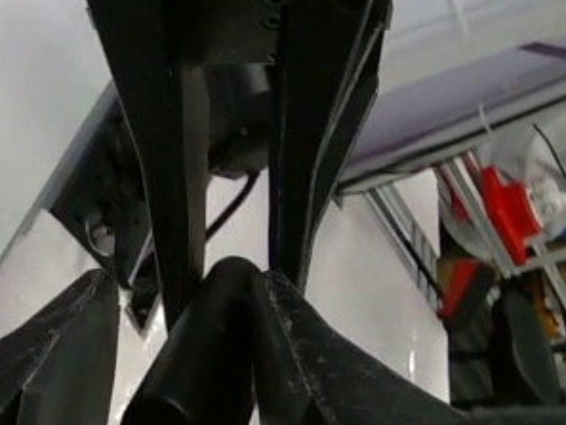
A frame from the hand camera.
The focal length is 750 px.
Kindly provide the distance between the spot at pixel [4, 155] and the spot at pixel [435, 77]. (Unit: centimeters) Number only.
49.0

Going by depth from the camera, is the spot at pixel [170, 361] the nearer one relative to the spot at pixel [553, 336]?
yes

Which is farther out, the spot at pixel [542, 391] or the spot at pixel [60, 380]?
spot at pixel [542, 391]

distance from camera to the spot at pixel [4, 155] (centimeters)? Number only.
42.8

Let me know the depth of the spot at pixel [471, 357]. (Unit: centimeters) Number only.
218.8

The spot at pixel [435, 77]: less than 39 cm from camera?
no

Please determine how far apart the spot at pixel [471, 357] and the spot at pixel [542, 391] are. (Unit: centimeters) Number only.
22.7

